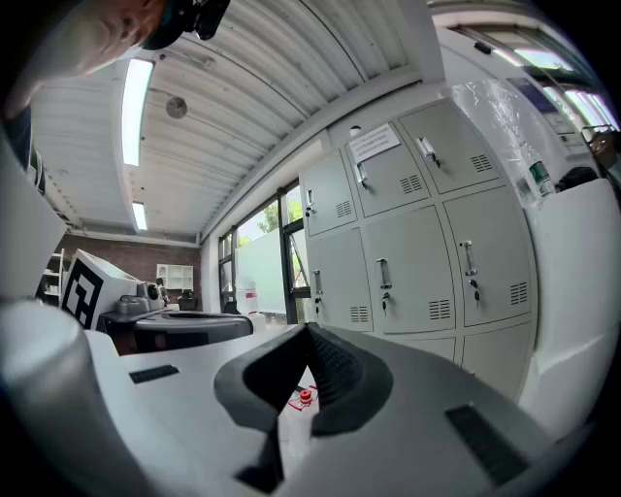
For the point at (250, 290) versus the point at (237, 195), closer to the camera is the point at (250, 290).
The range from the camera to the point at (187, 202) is 231 cm.
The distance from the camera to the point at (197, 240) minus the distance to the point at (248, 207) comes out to 119 cm.
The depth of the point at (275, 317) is 205 cm.
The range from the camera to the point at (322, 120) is 121 cm.
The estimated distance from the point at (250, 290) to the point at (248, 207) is 160 cm.
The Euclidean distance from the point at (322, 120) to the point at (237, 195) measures 175 cm.
